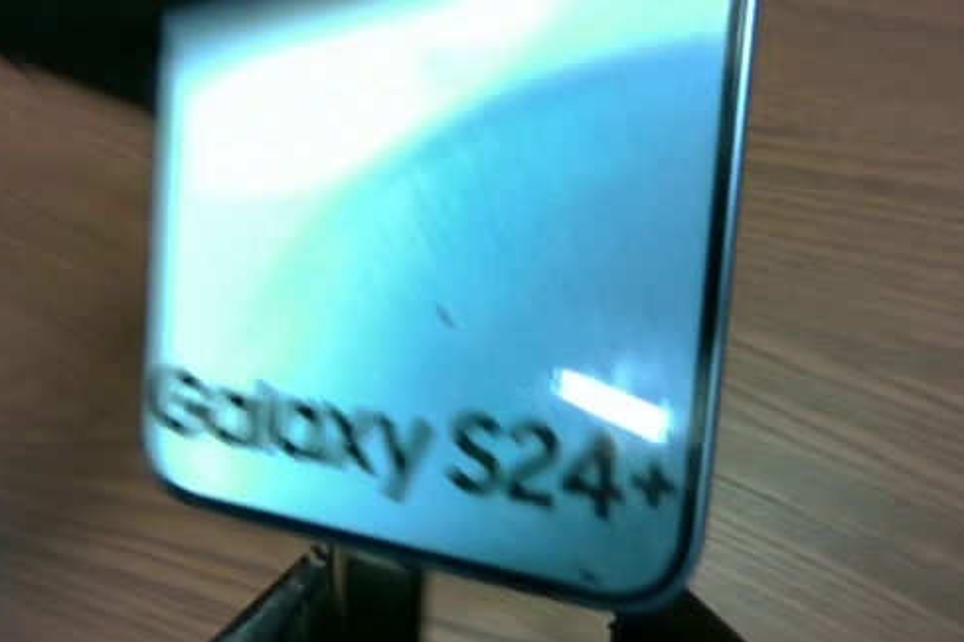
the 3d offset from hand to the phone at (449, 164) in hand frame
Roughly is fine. left 4 mm / up 61 mm / back 3 mm
